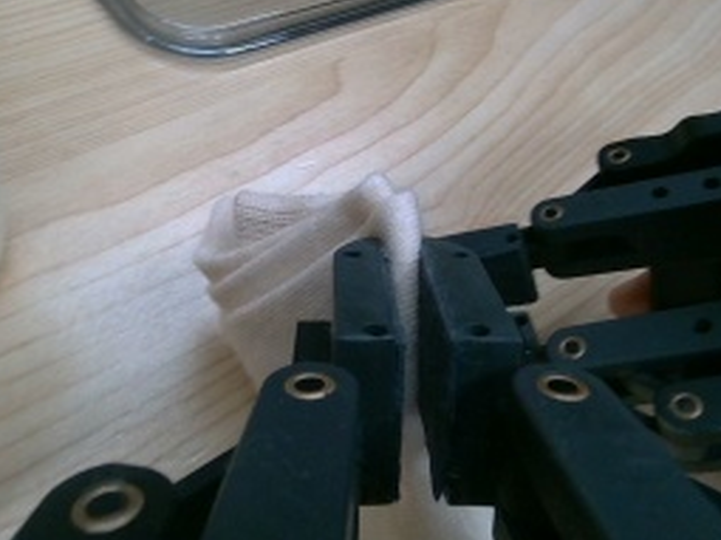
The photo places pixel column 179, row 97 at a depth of 7.3 inches.
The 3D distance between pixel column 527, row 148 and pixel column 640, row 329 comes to 4.9 inches.
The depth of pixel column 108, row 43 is 7.4 inches.
